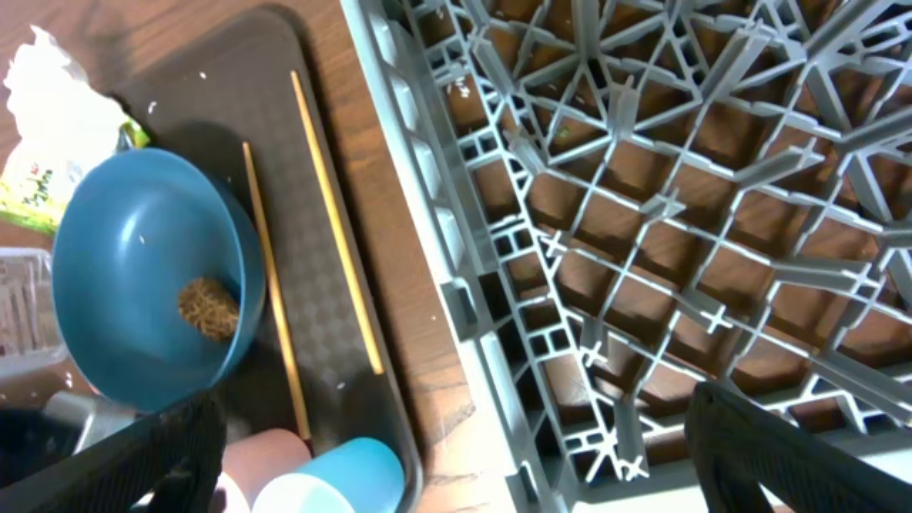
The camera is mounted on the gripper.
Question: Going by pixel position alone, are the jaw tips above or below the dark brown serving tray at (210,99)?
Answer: below

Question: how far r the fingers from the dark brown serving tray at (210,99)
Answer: 39.1 centimetres

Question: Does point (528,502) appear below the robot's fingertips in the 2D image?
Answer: yes

